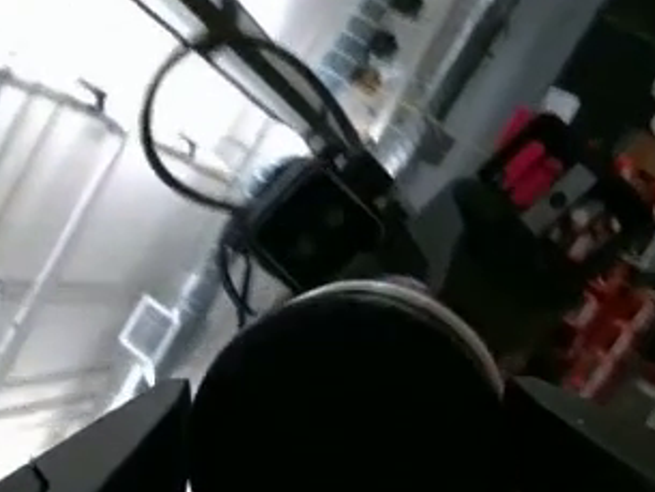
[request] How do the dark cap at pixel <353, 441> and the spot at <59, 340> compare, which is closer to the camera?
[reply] I'd say the dark cap at pixel <353, 441>.
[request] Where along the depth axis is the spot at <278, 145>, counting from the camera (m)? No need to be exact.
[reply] It's roughly 4.1 meters from the lens.
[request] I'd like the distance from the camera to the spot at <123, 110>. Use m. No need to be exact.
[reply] Around 3.3 meters.
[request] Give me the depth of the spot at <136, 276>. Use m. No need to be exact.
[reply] 4.0 meters.
